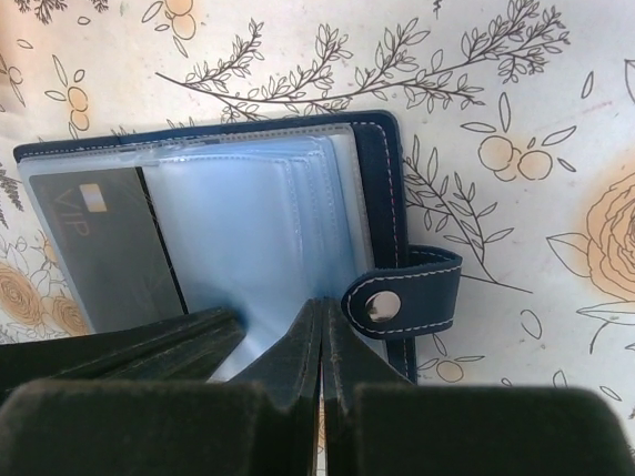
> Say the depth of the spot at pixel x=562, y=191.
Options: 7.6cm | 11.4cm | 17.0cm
11.4cm
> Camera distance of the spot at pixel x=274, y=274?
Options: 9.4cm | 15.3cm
15.3cm
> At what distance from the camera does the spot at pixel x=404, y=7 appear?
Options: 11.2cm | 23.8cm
11.2cm
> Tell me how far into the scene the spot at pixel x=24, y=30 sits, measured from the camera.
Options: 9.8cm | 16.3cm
16.3cm
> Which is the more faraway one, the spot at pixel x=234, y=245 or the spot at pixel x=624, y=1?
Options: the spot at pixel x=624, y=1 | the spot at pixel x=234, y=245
the spot at pixel x=234, y=245
